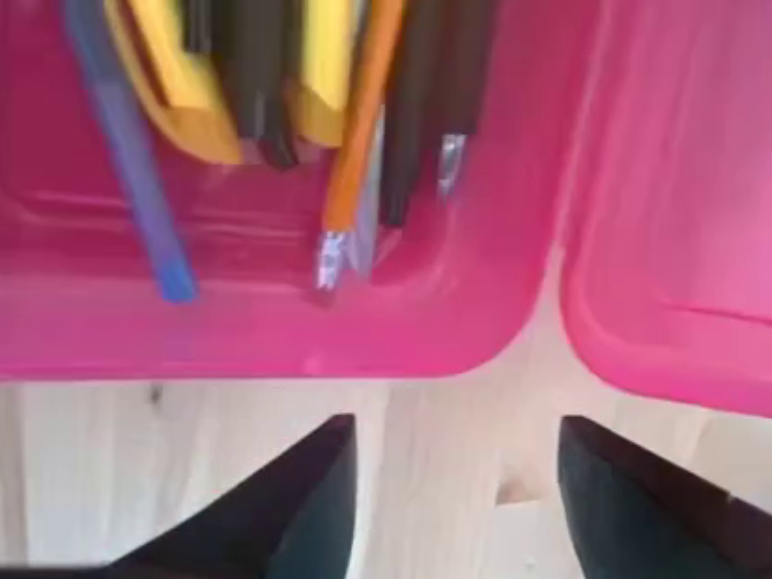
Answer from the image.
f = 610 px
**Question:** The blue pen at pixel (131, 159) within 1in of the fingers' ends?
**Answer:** No

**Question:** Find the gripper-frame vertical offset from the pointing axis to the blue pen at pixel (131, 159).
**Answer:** Up 1.8in

